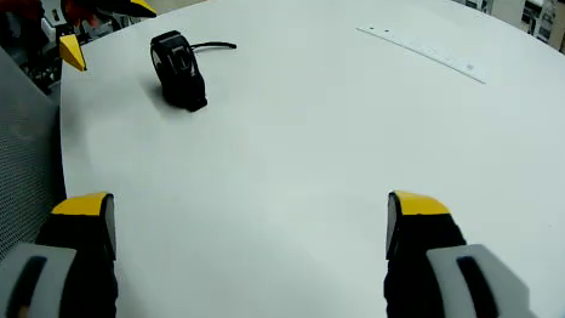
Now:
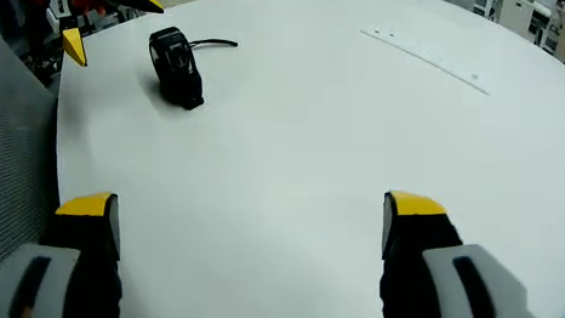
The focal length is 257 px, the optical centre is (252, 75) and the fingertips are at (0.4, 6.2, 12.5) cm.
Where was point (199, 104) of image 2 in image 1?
[202, 106]
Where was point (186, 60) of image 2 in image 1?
[188, 62]
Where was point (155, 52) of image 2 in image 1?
[157, 56]
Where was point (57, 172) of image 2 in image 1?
[64, 180]
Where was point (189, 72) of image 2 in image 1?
[192, 74]
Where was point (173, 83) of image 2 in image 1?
[176, 85]
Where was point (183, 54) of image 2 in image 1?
[186, 56]
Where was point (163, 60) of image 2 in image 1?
[165, 63]
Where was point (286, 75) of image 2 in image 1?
[286, 74]
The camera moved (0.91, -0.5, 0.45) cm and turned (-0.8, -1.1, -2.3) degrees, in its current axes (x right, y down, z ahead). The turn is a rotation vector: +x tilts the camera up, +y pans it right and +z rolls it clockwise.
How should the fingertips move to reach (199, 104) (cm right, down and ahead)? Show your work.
Match in image 1: (202, 106)
Lens distortion: small
With the camera's turn undone = (202, 106) rotated by (0.8, 1.1, 2.3) degrees = (206, 100)
Shift in x = 206 - 199 = 7 px, too small to triangulate
Depth by eye ≈ 32.3 cm
Right of the camera ≈ -6.9 cm
Down from the camera ≈ 3.7 cm
Offset = (right, down, depth) - fingertips = (-6.9, 3.7, 32.3) - (0.4, 6.2, 12.5) = (-7.3, -2.5, 19.8) cm
Between the fingers? no
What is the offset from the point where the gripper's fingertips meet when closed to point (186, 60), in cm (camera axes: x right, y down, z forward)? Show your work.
Match in image 1: (188, 62)
Lens distortion: small
With the camera's turn undone = (188, 62) rotated by (0.8, 1.1, 2.3) degrees = (194, 56)
Shift in x = 194 - 186 = 8 px, too small to triangulate
Depth by eye ≈ 31.3 cm
Right of the camera ≈ -8.3 cm
Down from the camera ≈ -1.9 cm
Offset = (right, down, depth) - fingertips = (-8.3, -1.9, 31.3) - (0.4, 6.2, 12.5) = (-8.7, -8.1, 18.8) cm
Between the fingers? no
